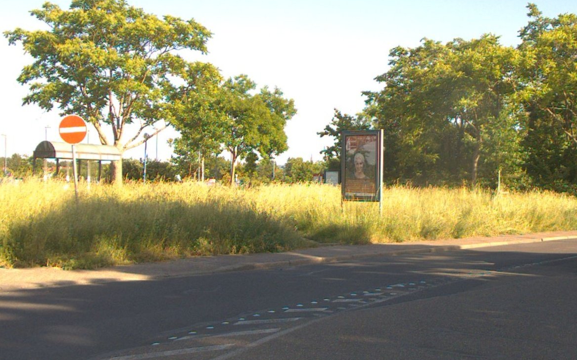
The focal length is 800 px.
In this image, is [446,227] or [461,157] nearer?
[446,227]

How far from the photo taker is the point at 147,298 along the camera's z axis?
35.9 ft

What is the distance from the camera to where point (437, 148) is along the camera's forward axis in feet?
173

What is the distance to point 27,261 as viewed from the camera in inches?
579

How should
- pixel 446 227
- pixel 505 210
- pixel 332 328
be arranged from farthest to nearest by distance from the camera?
pixel 505 210
pixel 446 227
pixel 332 328

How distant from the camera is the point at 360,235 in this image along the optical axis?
68.6ft

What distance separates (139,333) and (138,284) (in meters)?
4.44

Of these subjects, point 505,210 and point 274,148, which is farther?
point 274,148

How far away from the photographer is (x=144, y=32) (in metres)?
43.8

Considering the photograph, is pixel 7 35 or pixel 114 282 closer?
pixel 114 282

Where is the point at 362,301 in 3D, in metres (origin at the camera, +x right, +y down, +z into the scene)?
(1.00, 1.56, 10.68)

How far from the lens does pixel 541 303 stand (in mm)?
10741

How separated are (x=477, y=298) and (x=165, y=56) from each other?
41.6 m

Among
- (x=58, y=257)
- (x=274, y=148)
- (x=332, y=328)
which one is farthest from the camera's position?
(x=274, y=148)

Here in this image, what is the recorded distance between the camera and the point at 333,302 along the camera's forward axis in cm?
1054

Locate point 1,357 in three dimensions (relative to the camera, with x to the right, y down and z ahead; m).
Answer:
(-2.46, 1.45, 7.03)

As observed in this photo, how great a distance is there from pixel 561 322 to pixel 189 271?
7.39m

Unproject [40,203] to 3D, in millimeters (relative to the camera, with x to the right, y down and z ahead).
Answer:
(-5617, 514, 18547)

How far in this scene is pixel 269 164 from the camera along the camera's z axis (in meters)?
54.8

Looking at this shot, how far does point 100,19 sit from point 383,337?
127ft

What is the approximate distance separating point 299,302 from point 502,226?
56.3 feet

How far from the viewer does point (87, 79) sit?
1735 inches

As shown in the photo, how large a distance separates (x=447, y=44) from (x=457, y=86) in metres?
14.6
